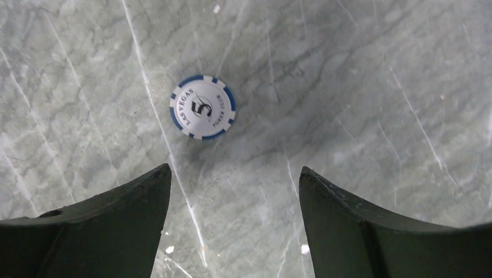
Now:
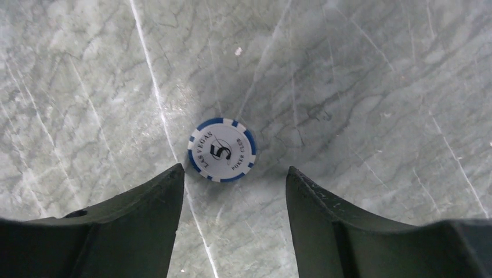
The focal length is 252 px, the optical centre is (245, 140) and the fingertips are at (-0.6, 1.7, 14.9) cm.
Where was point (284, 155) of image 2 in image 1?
[262, 111]
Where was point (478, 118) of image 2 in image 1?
[431, 74]
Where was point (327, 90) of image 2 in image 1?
[300, 47]
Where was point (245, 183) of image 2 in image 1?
[226, 141]
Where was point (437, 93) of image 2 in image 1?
[396, 50]
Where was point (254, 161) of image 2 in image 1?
[234, 117]
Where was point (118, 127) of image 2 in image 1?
[98, 87]
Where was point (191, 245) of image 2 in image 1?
[175, 206]
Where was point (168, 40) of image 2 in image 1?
out of view
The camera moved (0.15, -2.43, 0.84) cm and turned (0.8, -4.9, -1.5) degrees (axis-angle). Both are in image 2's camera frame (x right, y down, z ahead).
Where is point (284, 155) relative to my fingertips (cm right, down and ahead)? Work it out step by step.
Same point in image 1: (262, 111)
Lens distortion: small
Corrected for the turn = (262, 111) rotated by (-0.8, 4.9, 1.5) degrees = (285, 115)
Parallax in y = 115 - 155 = -40 px
Pixels from centre = 115 - 140 = -25 px
Depth = (focal length × move down - pixels from centre × move ahead) / parallax = (252 × (-2.43) - (-25) × 0.84) / (-40) = (-612.36 - (-21)) / (-40) = -591.36 / (-40) = 14.8 cm
Right of the camera = (x - centre x) × depth / focal length = (284 - 245) × 14.8 / 252 = 2.3 cm
Down from the camera = (y - centre y) × depth / focal length = (155 - 140) × 14.8 / 252 = 0.9 cm
Offset = (right, down, depth) - fingertips = (2.3, 0.9, 14.8) - (-0.6, 1.7, 14.9) = (2.9, -0.8, -0.1) cm
Would the fingertips close on that exact spot? maybe
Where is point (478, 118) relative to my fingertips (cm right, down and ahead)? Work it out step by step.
Same point in image 1: (431, 74)
Lens distortion: small
Corrected for the turn = (431, 74) rotated by (-0.8, 4.9, 1.5) degrees = (468, 79)
Parallax in y = 79 - 118 = -39 px
Pixels from centre = 79 - 140 = -61 px
Depth = (focal length × move down - pixels from centre × move ahead) / parallax = (252 × (-2.43) - (-61) × 0.84) / (-39) = (-612.36 - (-51.24)) / (-39) = -561.12 / (-39) = 14.4 cm
Right of the camera ≈ 13.5 cm
Down from the camera ≈ -1.3 cm
Offset = (right, down, depth) - fingertips = (13.5, -1.3, 14.4) - (-0.6, 1.7, 14.9) = (14.1, -3.0, -0.5) cm
Would the fingertips close on that exact spot? no
